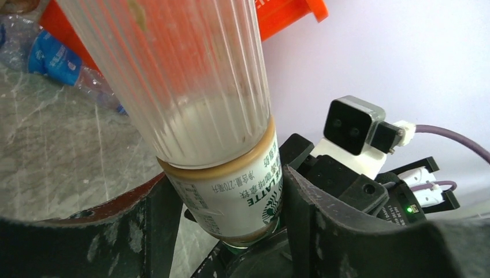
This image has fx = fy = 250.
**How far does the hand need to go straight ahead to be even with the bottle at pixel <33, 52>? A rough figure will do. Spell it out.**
Twenty-two centimetres.

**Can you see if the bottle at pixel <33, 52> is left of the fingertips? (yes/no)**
Yes.

